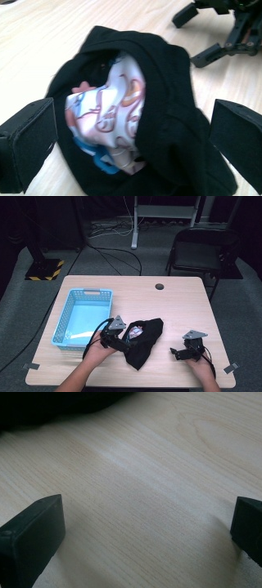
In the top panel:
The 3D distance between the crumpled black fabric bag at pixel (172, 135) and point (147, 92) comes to 3.4 cm.
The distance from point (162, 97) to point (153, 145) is 3.3 cm.
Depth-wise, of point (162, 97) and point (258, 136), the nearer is point (258, 136).
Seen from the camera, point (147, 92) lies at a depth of 12.8 cm.
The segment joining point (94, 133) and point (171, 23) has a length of 26.5 cm.
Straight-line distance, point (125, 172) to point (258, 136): 11.7 cm.
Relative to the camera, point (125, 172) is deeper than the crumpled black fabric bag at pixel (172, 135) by 4.6 cm.
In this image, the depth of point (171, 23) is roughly 32.7 cm.
